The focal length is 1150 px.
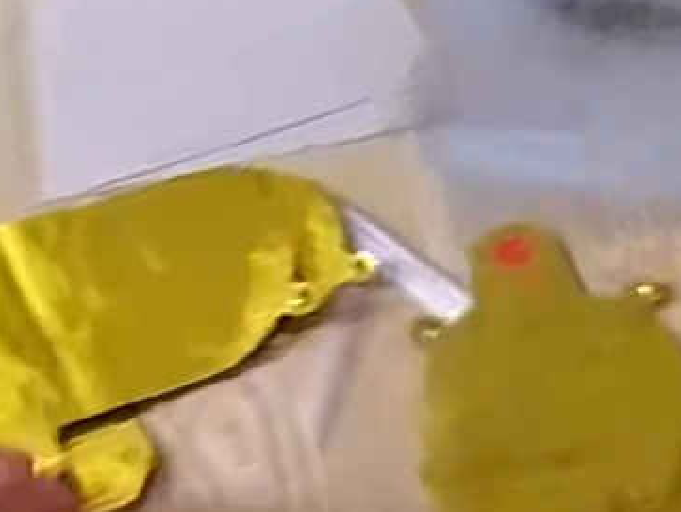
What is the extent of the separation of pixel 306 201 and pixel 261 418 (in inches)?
4.38

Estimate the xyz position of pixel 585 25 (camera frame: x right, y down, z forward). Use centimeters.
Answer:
(13.1, -12.3, 60.7)

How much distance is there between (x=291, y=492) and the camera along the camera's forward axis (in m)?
0.446

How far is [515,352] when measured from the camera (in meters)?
0.481

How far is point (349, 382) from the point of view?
1.559ft

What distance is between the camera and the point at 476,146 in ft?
1.832

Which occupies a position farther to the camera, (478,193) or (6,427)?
(478,193)

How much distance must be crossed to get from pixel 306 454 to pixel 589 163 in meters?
0.200

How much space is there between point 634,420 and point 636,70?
20.1cm

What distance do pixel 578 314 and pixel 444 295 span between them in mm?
58

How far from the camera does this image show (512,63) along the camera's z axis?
59.5 centimetres

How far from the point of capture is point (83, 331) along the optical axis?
0.495 meters

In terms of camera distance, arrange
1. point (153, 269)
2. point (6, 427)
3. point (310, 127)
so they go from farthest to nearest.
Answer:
point (310, 127), point (153, 269), point (6, 427)

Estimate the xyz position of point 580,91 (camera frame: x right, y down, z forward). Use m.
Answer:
(0.120, -0.083, 0.573)

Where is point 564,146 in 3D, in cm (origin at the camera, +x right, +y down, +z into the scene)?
(10.9, -5.3, 55.3)

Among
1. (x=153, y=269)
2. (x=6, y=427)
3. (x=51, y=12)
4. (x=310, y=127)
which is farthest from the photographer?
(x=51, y=12)

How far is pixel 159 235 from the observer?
0.524 metres

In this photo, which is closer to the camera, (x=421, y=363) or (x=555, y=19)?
(x=421, y=363)

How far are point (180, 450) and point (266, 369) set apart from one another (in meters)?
0.049

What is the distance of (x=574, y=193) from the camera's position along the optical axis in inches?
20.91

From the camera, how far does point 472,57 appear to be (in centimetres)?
60.0

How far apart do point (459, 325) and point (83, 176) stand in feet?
0.680
